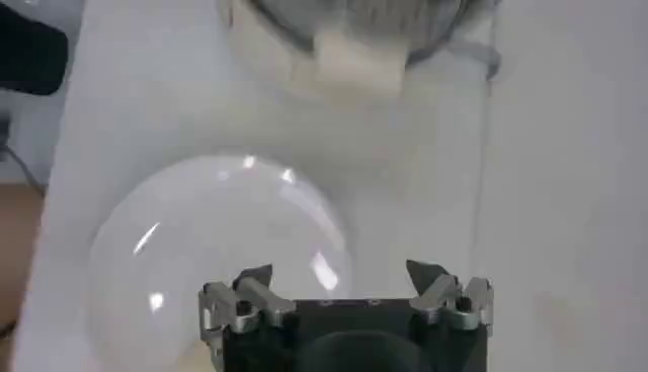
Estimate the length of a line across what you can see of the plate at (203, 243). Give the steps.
Physical size ≈ 29.7 cm
Opposite edges: (90, 297), (329, 203)
Apparent size = √((329 - 90)² + (297 - 203)²) = 257 px
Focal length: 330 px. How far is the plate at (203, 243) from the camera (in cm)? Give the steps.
Distance = focal length × physical size / apparent size = 330 × 29.7 / 257 = 38.1 cm
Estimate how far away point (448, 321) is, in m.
0.127
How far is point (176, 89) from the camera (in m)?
0.414
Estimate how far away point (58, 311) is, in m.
0.365
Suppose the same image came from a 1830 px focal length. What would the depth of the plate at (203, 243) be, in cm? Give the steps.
Distance = focal length × physical size / apparent size = 1830 × 29.7 / 257 = 211.5 cm
